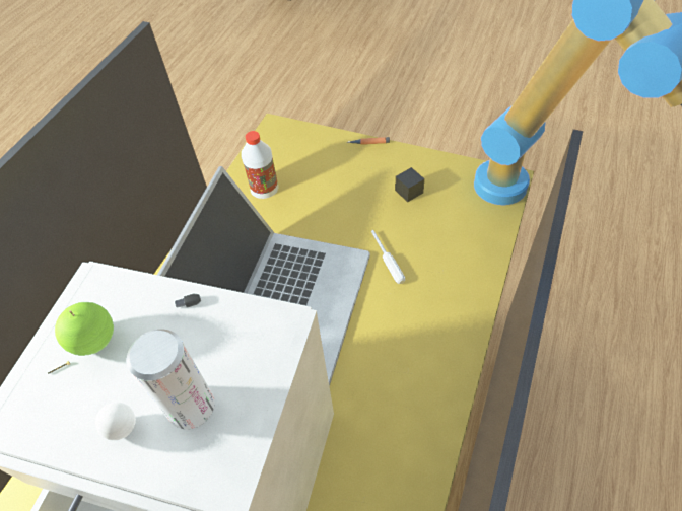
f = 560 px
Give the depth of pixel (42, 313) relative to the camera. In cm, please. Just the number.
Answer: 130.0
farther from camera: the screwdriver at (391, 263) than the ball at (115, 421)? Return a boolean.
Answer: true
Okay, pixel (215, 473) versus the bottle at (259, 166): which one's closer to the camera?
Answer: pixel (215, 473)
distance from the bottle at (259, 166) to the screwdriver at (391, 263), in cm? Just the number.
Answer: 35.0
Measure the straight-line distance from the ball at (115, 421) to the block at (409, 185). In cm, please. Just the number.
Answer: 80.7
Under 60 cm from the camera, the block at (409, 185)? Return a boolean.
Answer: false
Please determine how far apart pixel (286, 288) and pixel (491, 202) are. In cm, please. Just the number.
Answer: 48.4
